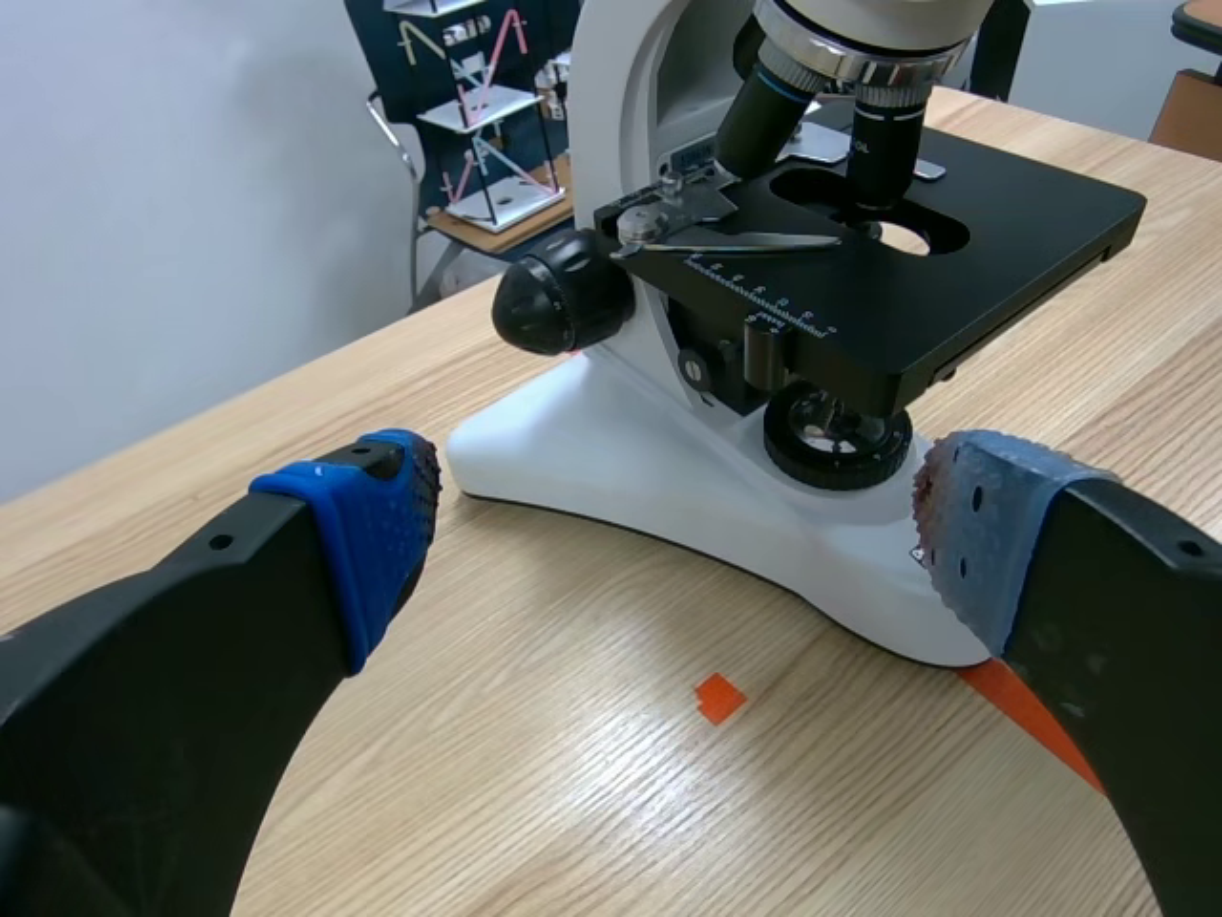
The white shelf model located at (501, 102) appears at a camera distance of 1.16 m.
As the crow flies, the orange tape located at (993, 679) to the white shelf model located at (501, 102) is 1.12 m.
